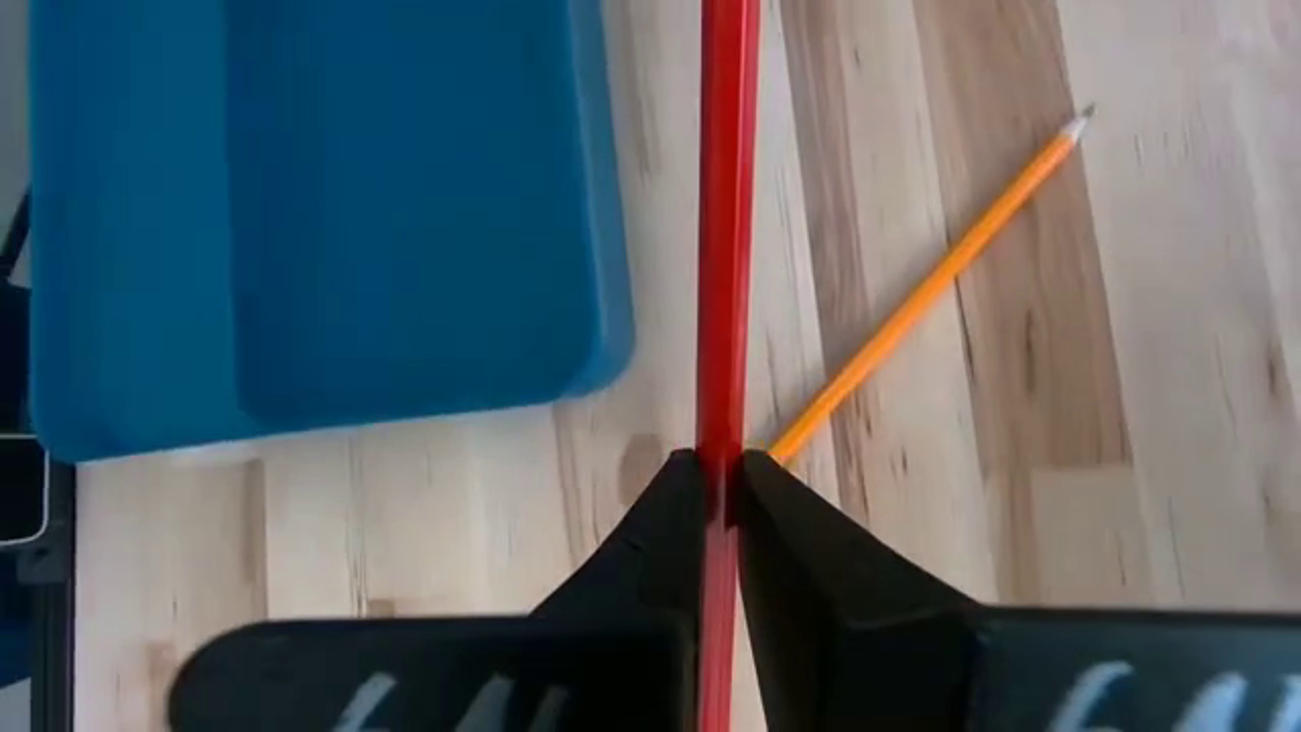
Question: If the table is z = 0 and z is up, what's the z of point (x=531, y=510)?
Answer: 0 mm

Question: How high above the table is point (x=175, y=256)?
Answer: 27 mm

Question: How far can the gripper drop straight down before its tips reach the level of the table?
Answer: 118 mm

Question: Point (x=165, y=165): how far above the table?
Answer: 29 mm

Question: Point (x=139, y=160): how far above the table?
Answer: 39 mm

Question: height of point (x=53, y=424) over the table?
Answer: 69 mm

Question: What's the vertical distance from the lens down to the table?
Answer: 228 mm

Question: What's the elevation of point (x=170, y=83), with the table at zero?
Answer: 26 mm

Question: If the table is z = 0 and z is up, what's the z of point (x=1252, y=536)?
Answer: 0 mm

